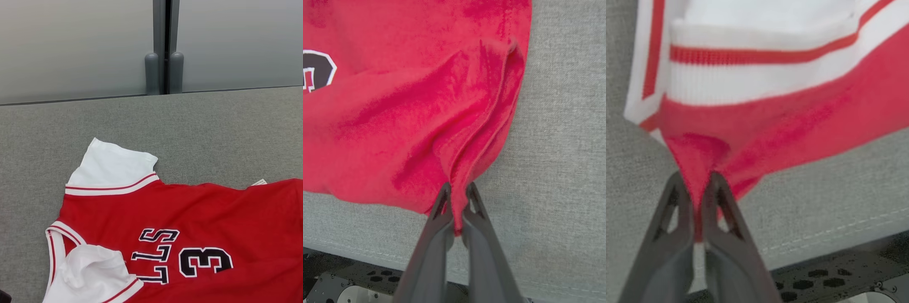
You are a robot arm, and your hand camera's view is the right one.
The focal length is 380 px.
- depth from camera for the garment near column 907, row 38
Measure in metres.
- roughly 0.171 metres
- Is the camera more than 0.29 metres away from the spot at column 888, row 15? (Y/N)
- N
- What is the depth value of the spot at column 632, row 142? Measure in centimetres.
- roughly 14.6 centimetres
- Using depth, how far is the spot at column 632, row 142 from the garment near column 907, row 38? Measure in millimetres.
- roughly 125 millimetres
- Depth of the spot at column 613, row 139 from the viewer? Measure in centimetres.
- roughly 14.2 centimetres
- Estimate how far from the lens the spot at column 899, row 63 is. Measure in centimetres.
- roughly 17.2 centimetres
